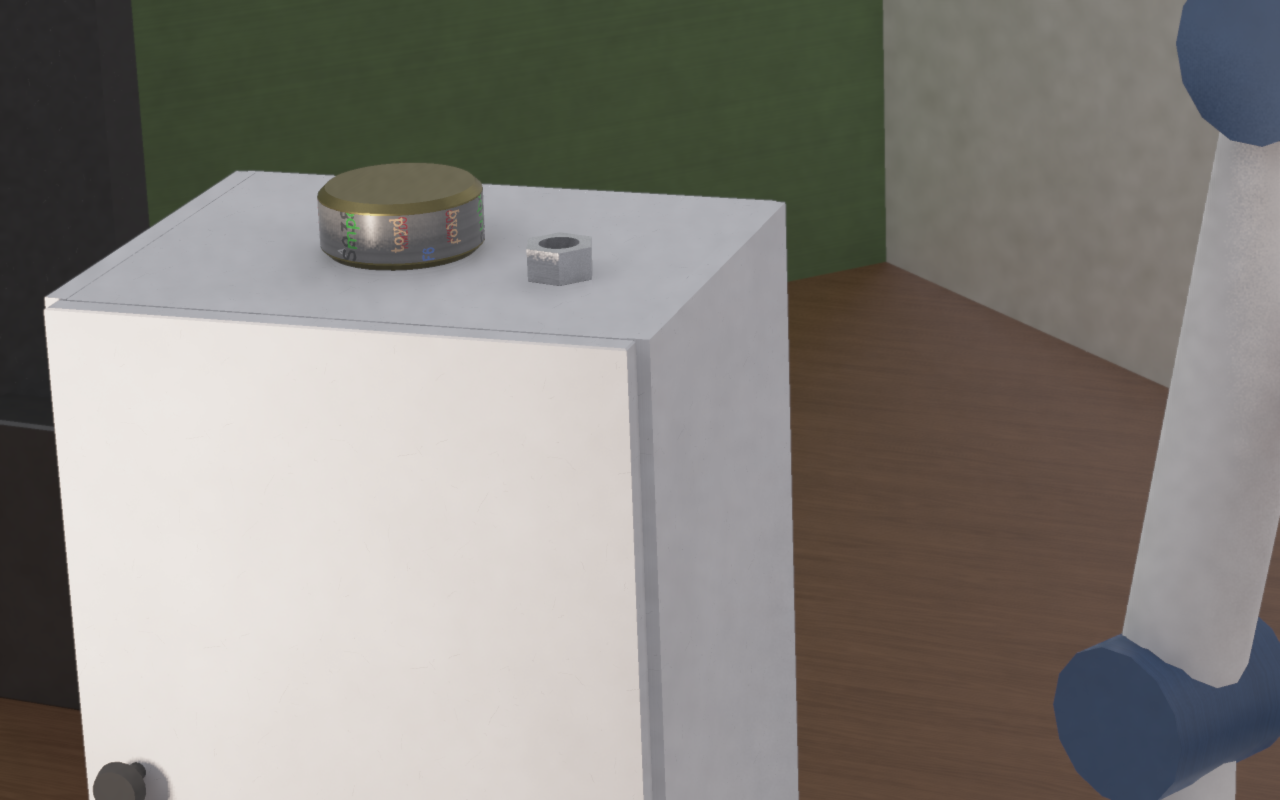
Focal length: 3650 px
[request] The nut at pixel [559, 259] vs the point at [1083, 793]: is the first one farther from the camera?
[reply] No.
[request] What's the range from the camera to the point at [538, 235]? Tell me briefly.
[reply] Close to 190 cm.
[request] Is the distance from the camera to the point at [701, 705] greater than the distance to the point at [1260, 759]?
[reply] No.
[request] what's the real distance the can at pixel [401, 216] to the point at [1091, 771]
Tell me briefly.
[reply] About 54 cm, straight-line.
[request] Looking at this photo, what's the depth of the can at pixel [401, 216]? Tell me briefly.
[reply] About 184 cm.
